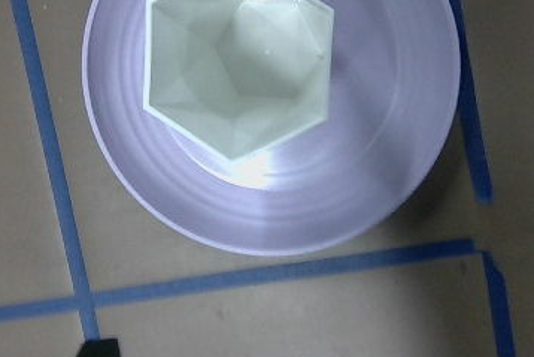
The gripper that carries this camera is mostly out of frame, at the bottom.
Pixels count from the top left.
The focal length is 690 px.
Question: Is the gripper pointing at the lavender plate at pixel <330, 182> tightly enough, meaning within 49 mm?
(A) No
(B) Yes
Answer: (B)

